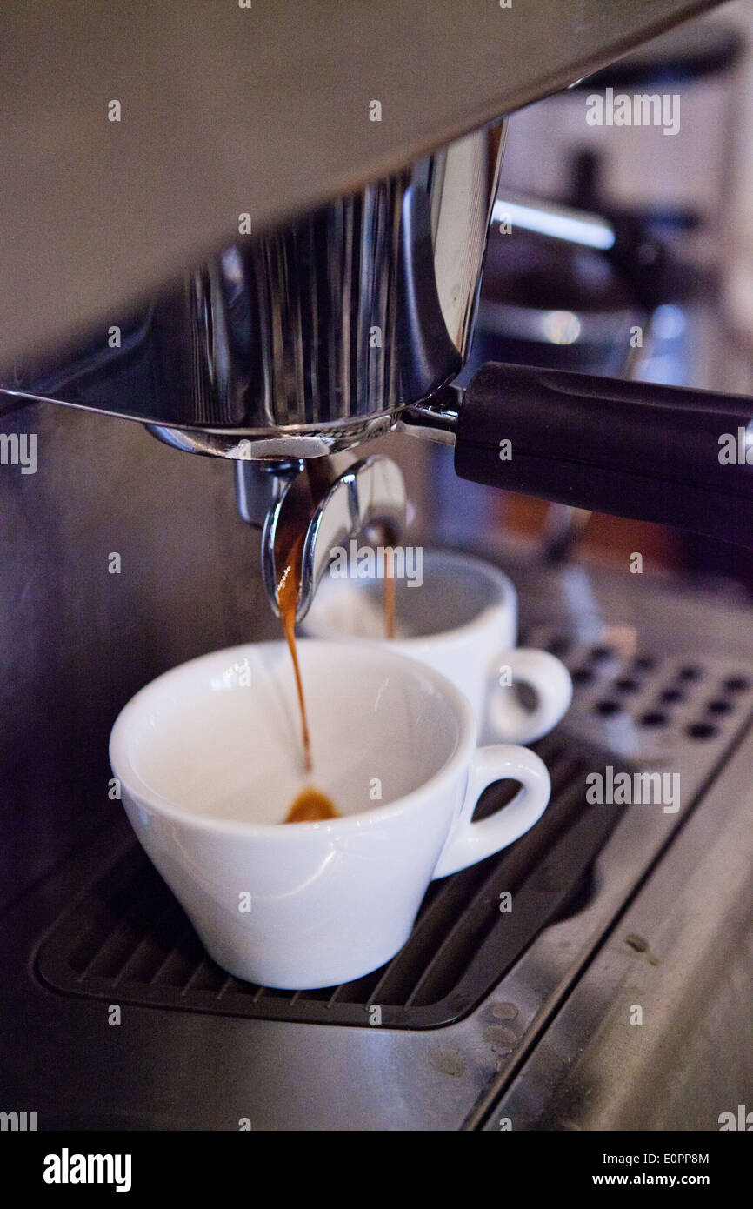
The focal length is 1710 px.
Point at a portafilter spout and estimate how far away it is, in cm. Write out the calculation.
Position in the image: (324, 509)
Edge pixels: (261, 531), (403, 480)
Apparent span = √((403 - 261)² + (531 - 480)²) = 151 px
True span ≈ 3.6 cm
Distance = focal length × true span / apparent span = 1710 × 3.6 / 151 = 40.8 cm
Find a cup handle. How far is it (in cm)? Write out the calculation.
Position in the image: (504, 818)
Edge pixels: (433, 879), (533, 752)
Apparent span = √((533 - 433)² + (879 - 752)²) = 162 px
True span ≈ 4.0 cm
Distance = focal length × true span / apparent span = 1710 × 4.0 / 162 = 42.2 cm
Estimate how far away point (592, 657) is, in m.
0.55
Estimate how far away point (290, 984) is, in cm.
41.3
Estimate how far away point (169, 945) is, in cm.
42.7
